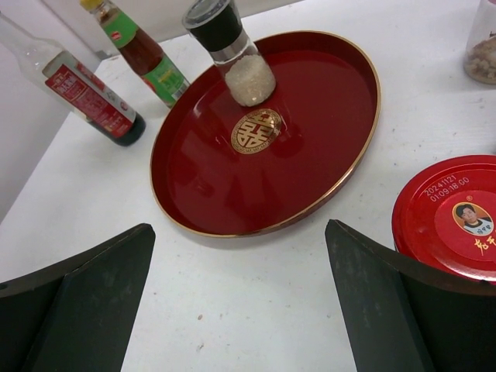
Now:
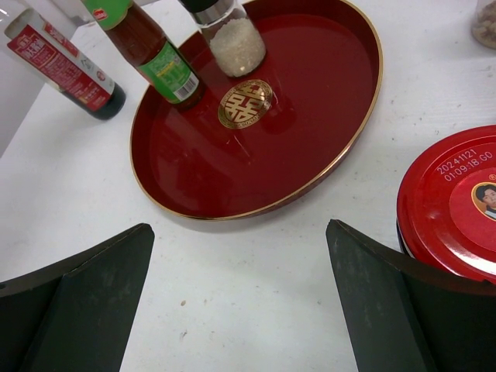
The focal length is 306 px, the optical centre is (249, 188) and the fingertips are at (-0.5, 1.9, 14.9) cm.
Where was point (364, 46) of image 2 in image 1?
[365, 80]
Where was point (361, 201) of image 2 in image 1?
[366, 221]
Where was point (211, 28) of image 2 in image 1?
[227, 64]
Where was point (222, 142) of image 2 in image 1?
[234, 165]
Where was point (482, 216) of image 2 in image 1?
[461, 230]
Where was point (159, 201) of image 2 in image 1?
[176, 220]
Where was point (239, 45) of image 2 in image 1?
[252, 79]
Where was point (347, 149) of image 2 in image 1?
[349, 173]
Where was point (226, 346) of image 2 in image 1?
[241, 358]
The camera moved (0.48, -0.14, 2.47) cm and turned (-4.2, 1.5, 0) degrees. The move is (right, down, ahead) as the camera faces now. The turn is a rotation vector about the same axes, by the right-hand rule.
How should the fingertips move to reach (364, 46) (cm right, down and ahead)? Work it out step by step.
Match in image 1: (365, 80)
Lens distortion: small
Without the rotation = (365, 80) rotated by (4.2, -1.5, 0) degrees = (359, 55)
Disparity in y = 55 - 46 = 9 px, too small to triangulate
Depth ≈ 31.0 cm
Right of the camera ≈ 11.8 cm
Down from the camera ≈ -14.6 cm
Offset = (right, down, depth) - fingertips = (11.8, -14.6, 31.0) - (-0.5, 1.9, 14.9) = (12.3, -16.5, 16.1) cm
Between the fingers? no
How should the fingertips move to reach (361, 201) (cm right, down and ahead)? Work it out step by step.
Match in image 1: (366, 221)
Lens distortion: small
Without the rotation = (366, 221) rotated by (4.2, -1.5, 0) degrees = (356, 198)
Disparity in x = 356 - 361 = -5 px, too small to triangulate
Depth ≈ 25.6 cm
Right of the camera = (x - centre x) × depth / focal length = (361 - 249) × 25.6 / 306 = 9.4 cm
Down from the camera = (y - centre y) × depth / focal length = (201 - 188) × 25.6 / 306 = 1.1 cm
Offset = (right, down, depth) - fingertips = (9.4, 1.1, 25.6) - (-0.5, 1.9, 14.9) = (9.9, -0.8, 10.7) cm
Between the fingers? no
